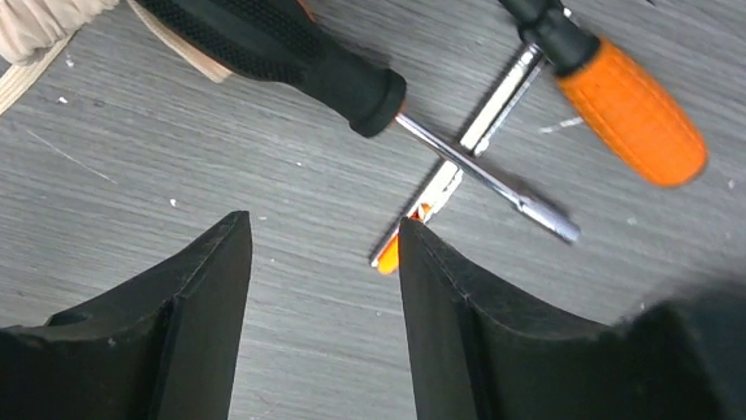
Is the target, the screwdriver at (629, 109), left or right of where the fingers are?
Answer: right
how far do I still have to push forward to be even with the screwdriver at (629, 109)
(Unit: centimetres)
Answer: around 4.1 centimetres
